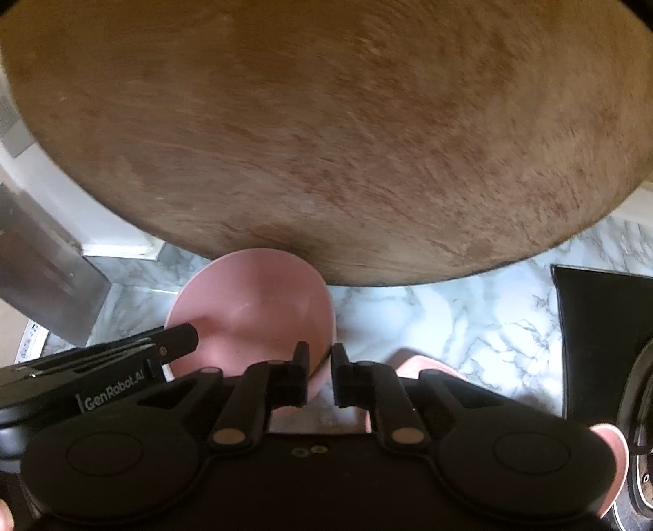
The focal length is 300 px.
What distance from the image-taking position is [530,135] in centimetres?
10.5

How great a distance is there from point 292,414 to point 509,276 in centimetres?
21.7

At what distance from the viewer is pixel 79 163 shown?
5.33 inches

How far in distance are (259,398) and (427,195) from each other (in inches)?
5.26

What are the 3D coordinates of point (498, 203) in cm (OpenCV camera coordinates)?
(10.3, -4.3, 15.0)

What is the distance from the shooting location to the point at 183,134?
12.6 centimetres

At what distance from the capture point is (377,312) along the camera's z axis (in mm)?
243

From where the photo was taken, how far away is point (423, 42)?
8.0 cm

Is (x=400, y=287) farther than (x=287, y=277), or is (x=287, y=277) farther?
(x=400, y=287)

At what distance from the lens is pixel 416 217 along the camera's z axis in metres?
0.171

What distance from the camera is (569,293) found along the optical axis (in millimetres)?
207

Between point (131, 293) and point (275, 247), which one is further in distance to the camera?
point (131, 293)

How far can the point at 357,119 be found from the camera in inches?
4.62

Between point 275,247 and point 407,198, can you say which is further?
point 275,247

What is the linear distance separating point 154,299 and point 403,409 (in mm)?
302

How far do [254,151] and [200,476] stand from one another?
13.6 centimetres

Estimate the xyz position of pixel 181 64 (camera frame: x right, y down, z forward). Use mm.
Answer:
(-57, -87, 92)

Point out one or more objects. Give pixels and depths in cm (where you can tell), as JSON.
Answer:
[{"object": "black appliance", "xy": [605, 326]}, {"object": "pink plate", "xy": [412, 362], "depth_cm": 19.7}]
